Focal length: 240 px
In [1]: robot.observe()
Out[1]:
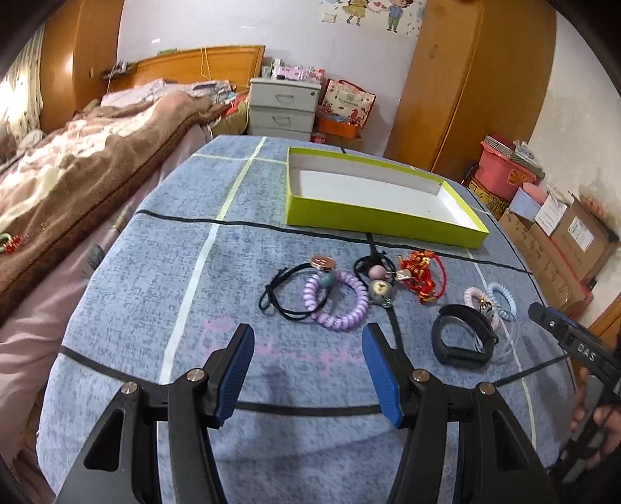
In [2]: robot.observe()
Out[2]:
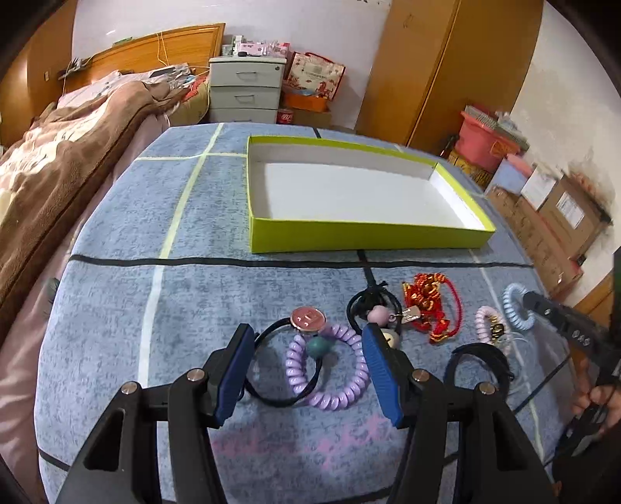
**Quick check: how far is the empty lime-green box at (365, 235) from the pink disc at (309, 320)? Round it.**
Roughly 3 inches.

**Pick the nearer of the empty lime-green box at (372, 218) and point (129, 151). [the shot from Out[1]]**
The empty lime-green box at (372, 218) is nearer the lens.

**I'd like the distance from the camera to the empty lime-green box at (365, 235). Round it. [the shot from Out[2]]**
About 7 inches from the camera.

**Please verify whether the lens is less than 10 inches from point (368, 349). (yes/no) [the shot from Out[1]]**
yes

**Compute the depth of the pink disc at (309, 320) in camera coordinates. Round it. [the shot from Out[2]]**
Close to 5 inches.

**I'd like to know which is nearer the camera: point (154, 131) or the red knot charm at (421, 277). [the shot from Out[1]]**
The red knot charm at (421, 277), by the look of it.

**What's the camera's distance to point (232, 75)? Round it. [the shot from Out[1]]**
Roughly 48 inches.

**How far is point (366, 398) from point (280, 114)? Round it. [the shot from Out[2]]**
60 inches

